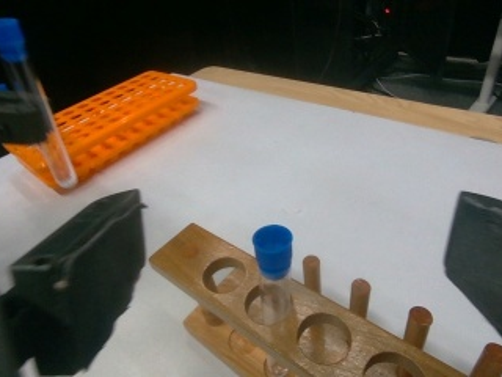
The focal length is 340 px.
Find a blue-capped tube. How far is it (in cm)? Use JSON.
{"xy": [5, 36], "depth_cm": 18.5}
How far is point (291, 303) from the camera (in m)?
0.156
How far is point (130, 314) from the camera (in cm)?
26.5
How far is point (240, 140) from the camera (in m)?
0.443
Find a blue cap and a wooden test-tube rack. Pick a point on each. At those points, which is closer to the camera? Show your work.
Blue cap: pixel (273, 237), depth ≈ 13.8 cm
Wooden test-tube rack: pixel (323, 341), depth ≈ 16.1 cm
Comparison: 13.8 < 16.1
Answer: blue cap
